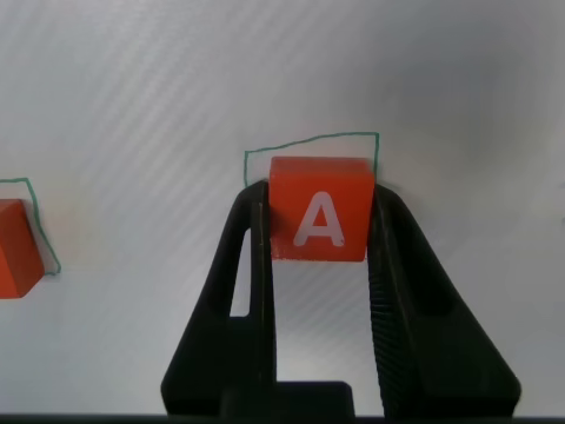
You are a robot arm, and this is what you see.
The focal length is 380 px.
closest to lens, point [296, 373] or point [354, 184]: point [354, 184]
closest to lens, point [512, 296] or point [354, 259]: point [354, 259]
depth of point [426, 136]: 118 mm
